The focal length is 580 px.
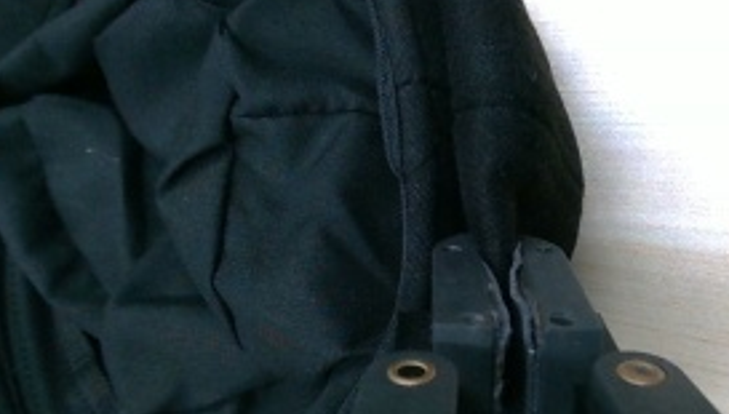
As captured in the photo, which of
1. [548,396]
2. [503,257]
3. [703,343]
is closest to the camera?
[548,396]

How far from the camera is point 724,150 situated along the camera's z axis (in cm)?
14.0

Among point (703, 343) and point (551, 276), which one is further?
point (703, 343)

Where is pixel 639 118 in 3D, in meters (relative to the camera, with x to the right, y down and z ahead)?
(0.076, -0.025, 0.154)

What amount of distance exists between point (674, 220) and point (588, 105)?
42 millimetres

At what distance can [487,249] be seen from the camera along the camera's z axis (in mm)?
104

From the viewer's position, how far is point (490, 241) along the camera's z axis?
0.103 meters

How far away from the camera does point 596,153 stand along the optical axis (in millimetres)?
158

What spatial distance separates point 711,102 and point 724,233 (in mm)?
35

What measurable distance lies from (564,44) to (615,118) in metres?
0.030

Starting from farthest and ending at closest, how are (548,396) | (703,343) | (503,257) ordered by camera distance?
(703,343)
(503,257)
(548,396)

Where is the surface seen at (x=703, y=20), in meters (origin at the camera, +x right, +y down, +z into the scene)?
(0.092, -0.051, 0.150)

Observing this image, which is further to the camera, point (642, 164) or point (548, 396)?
point (642, 164)

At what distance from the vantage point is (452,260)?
99mm

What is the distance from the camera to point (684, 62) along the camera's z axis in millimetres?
151

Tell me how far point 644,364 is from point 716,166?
0.315ft

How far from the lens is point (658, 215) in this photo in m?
0.145

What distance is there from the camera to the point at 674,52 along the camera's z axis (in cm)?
15.3

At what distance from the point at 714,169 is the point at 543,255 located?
0.245 ft

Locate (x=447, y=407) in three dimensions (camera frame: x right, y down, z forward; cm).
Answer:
(0.9, 2.3, 6.3)

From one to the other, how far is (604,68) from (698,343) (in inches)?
3.19

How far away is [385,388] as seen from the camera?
68 mm
